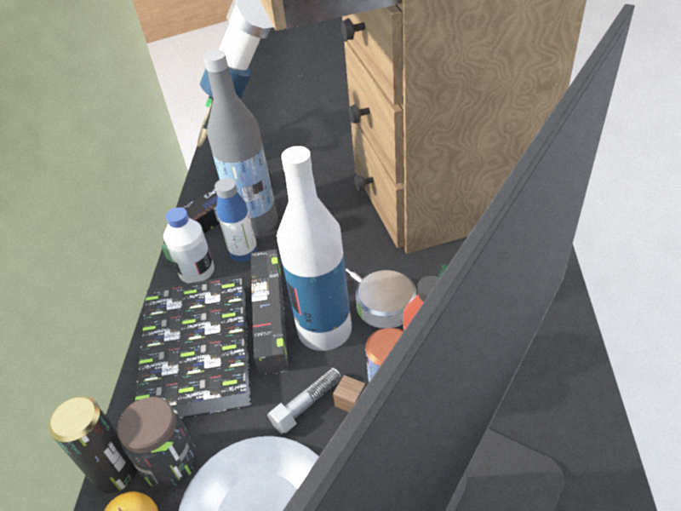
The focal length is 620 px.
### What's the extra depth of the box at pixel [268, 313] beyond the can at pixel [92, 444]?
19.2 centimeters

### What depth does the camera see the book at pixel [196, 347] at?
82.3 centimeters

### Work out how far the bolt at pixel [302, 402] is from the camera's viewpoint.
76.2 centimeters

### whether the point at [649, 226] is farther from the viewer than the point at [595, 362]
Yes

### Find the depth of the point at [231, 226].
91.9 centimeters

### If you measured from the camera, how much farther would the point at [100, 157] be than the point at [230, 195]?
54.5 centimeters

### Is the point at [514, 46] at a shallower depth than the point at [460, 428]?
No

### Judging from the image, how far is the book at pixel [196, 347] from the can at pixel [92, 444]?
20.1 centimeters

